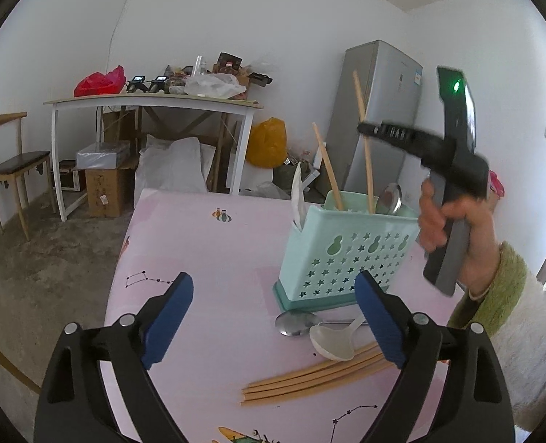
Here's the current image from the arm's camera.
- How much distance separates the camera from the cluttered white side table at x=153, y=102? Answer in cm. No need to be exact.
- That's 74 centimeters.
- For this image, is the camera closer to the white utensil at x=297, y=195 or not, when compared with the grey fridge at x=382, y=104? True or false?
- True
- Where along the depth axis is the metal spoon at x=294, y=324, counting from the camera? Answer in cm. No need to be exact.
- Roughly 24 centimeters.
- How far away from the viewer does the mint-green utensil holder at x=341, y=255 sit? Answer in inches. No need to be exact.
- I'd say 9 inches.
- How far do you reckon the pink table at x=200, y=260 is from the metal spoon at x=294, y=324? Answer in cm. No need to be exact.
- 16 centimeters
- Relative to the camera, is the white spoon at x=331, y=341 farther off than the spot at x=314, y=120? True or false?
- False
